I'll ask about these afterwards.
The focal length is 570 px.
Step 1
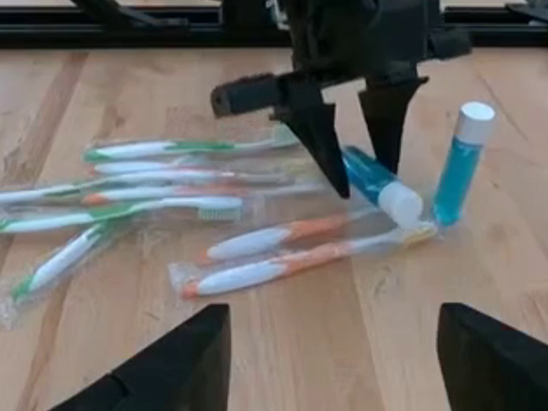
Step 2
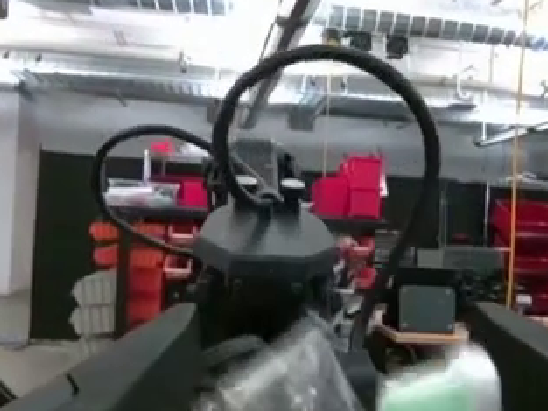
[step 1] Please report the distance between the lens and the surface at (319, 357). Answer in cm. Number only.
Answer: 32.4
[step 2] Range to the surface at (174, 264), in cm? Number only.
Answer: 244.8
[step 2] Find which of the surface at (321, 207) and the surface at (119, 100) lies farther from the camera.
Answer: surface at (119, 100)
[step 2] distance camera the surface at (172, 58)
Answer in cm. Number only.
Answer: 451.5
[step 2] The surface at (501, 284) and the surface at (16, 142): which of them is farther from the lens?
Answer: surface at (16, 142)
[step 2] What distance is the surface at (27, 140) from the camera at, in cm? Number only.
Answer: 475.1
